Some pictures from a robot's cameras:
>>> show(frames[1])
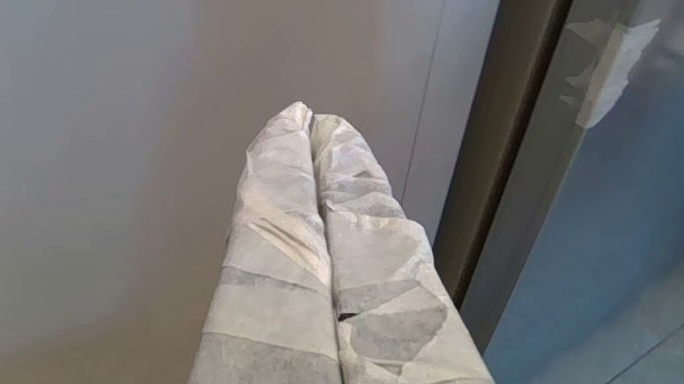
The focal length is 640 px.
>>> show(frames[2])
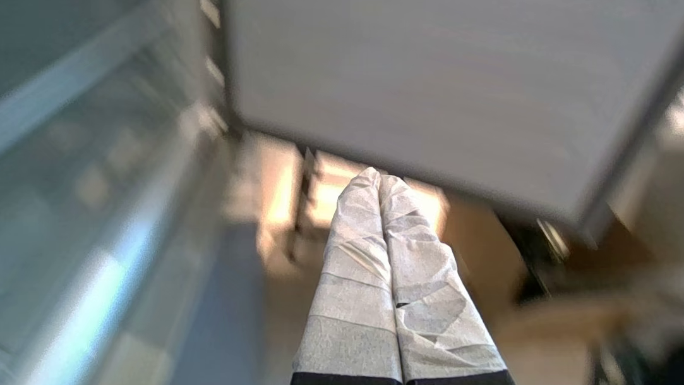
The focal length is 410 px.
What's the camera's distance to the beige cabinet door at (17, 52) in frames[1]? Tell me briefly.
Approximately 28.2 cm.
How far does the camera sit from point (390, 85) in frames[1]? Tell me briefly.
49.0 cm, roughly.
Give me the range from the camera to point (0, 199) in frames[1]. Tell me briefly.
32.5 cm from the camera.
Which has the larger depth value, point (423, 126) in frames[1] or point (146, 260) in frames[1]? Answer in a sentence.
It would be point (423, 126) in frames[1].
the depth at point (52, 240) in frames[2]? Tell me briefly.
Around 37.1 cm.
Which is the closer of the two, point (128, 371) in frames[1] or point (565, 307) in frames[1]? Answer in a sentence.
Pretty sure it's point (128, 371) in frames[1].
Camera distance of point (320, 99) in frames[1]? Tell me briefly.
Looks like 44.5 cm.
